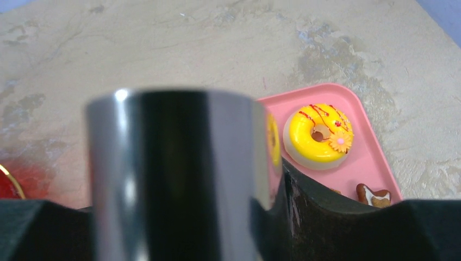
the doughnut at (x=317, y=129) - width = 6.7 cm
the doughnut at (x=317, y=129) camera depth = 23.4 cm
